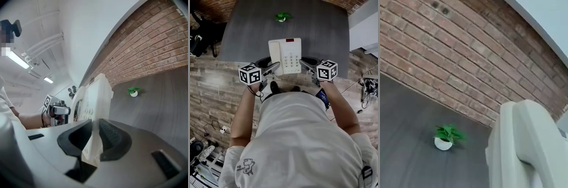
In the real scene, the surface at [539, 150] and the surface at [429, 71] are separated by 33.4in, point to point.
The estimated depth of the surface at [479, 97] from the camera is 34.8in.
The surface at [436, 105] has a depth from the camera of 32.4in.
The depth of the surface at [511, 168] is 3.2in.
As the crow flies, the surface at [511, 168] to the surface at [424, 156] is 16.0in.
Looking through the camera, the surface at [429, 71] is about 33.5in away.
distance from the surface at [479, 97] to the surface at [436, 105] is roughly 10.1in
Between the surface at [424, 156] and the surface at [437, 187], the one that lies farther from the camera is the surface at [424, 156].
